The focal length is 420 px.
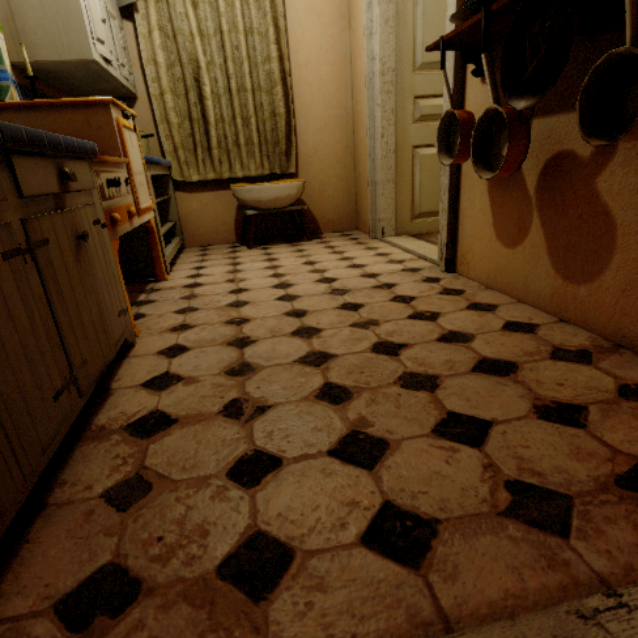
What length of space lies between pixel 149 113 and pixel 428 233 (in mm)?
2781

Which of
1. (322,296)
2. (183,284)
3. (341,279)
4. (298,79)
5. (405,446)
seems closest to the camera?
(405,446)

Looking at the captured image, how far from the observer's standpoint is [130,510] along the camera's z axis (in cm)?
90

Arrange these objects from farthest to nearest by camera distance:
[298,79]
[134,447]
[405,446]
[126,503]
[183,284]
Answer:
[298,79]
[183,284]
[134,447]
[405,446]
[126,503]

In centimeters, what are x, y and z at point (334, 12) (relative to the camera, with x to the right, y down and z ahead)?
(14, -276, 393)

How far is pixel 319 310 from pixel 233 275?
3.60 feet

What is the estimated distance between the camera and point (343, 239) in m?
4.03

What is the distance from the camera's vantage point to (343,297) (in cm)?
228

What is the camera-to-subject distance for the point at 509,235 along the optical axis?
6.70 ft

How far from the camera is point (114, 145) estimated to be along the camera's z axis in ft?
7.22

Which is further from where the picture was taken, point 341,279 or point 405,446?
point 341,279

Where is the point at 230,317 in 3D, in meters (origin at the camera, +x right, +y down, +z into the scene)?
(-0.44, 0.00, 2.10)

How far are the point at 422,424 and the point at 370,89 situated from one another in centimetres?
326

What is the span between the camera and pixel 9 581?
0.75 m

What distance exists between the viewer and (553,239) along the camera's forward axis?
1.76 m

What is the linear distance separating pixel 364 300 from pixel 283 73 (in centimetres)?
274

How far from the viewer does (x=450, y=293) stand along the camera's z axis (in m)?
2.21

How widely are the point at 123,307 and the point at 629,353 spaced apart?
1915 mm

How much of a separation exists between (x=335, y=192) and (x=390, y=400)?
3.54 m

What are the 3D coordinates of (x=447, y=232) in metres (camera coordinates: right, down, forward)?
(0.77, -0.51, 2.52)

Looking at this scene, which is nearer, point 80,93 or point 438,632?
point 438,632

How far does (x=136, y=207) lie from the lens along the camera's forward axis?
235 cm

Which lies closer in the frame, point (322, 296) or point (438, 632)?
point (438, 632)
